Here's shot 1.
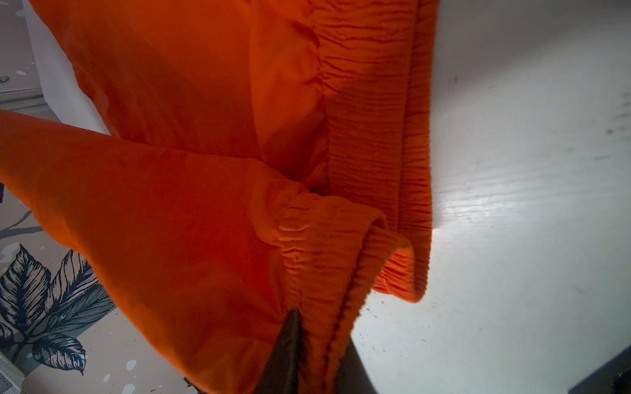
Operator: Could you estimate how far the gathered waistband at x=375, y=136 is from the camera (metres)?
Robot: Maybe 0.124 meters.
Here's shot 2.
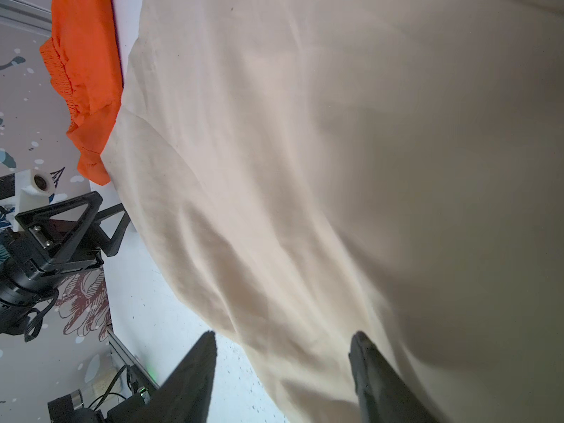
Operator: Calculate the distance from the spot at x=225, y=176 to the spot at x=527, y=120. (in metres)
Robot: Around 0.164 meters.
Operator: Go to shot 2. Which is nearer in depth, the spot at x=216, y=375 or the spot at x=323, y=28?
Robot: The spot at x=323, y=28 is nearer.
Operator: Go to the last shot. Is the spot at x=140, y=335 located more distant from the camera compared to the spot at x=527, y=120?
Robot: Yep.
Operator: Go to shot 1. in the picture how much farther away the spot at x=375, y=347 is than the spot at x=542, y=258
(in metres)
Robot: Around 0.135 meters, I think.
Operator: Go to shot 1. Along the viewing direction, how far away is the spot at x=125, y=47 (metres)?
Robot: 0.223 meters.
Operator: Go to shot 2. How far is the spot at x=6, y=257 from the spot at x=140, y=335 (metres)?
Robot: Looks like 0.269 meters.
